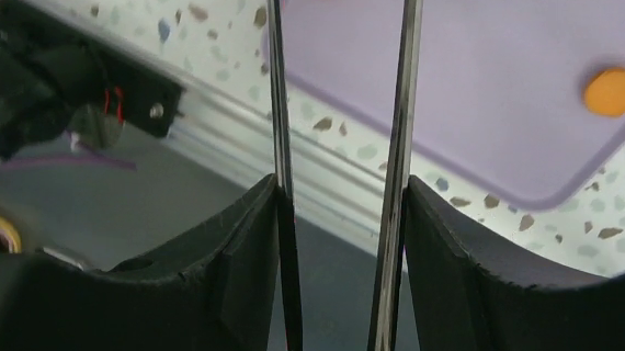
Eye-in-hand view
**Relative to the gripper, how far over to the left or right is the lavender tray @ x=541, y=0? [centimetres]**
14.8 right

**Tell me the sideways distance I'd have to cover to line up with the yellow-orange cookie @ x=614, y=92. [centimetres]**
20.5 right

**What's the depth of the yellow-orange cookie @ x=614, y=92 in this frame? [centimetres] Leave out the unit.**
32.5

